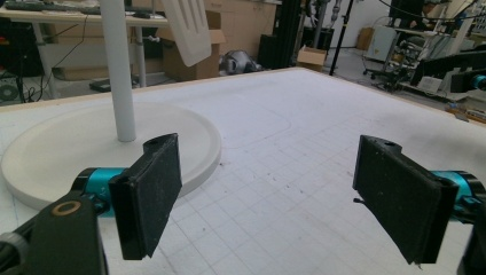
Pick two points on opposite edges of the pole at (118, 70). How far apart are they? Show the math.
True size ≈ 1.7 cm
Edges: (109, 71), (128, 69)
Size in the image = √((128 − 109)² + (71 − 69)²) = 19 px
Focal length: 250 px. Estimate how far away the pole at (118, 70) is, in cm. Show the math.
Distance = focal length × true size ÷ size in the image = 250 × 1.7 ÷ 19 = 22.4 cm
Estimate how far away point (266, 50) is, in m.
3.148
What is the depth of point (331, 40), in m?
3.665
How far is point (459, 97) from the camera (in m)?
2.869
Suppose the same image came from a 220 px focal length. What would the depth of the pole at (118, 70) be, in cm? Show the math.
Distance = focal length × true size ÷ size in the image = 220 × 1.7 ÷ 19 = 19.7 cm
